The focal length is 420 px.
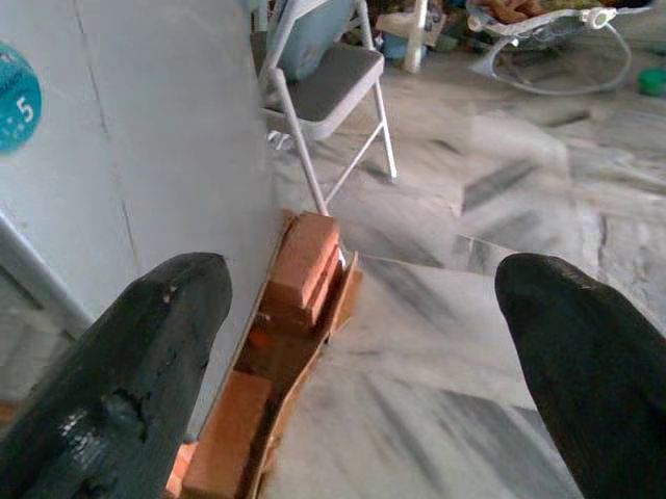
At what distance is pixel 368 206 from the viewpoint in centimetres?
122.2

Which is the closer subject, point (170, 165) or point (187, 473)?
point (170, 165)

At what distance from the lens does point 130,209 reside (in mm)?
404

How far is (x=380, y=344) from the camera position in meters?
0.93

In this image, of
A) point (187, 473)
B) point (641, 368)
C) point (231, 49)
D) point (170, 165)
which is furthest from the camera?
point (187, 473)

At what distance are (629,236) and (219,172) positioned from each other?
1.08 meters

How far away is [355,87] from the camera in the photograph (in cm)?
93.2

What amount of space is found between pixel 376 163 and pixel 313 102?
508mm

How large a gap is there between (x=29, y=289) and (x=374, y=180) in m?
1.07

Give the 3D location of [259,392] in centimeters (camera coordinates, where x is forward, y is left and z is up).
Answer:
(79.5, 13.8, -27.6)

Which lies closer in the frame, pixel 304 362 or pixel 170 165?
pixel 170 165

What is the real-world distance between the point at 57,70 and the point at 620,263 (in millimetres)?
1194

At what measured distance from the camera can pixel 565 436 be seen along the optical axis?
3.04 inches

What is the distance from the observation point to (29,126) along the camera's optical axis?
29.0 cm

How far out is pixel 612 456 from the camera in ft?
0.22

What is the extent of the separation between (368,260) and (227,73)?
2.069 feet

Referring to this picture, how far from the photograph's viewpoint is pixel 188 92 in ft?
1.57

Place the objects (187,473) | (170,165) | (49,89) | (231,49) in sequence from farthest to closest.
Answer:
(187,473), (231,49), (170,165), (49,89)

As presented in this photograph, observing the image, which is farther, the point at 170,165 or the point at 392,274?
the point at 392,274

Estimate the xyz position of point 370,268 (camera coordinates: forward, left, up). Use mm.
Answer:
(1065, -96, -58)

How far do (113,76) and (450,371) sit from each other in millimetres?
787

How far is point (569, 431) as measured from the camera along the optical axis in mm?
76

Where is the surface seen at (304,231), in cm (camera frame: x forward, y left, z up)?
(89.7, 6.0, 3.1)
